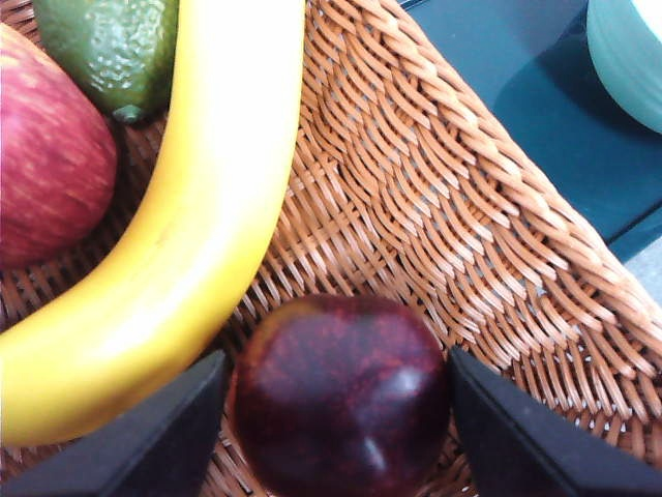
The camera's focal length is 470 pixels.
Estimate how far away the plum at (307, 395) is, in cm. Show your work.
True size ≈ 5.4 cm
Edges: (231, 395), (449, 395)
Apparent size = 449 − 231 = 218 px
Depth = focal length × true size ÷ apparent size = 470 × 5.4 ÷ 218 = 11.6 cm
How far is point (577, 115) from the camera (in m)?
0.221
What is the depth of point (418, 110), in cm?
15.8
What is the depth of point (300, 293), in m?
0.182
